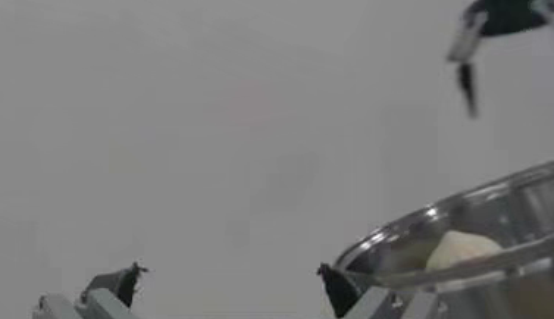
[INFO] distance the surface at (391, 196) to the surface at (410, 252) (inches): 8.8
[INFO] sensor-to-surface at (410, 252) distance (inches): 21.2
[INFO] camera range to the surface at (235, 121) (inches): 28.1
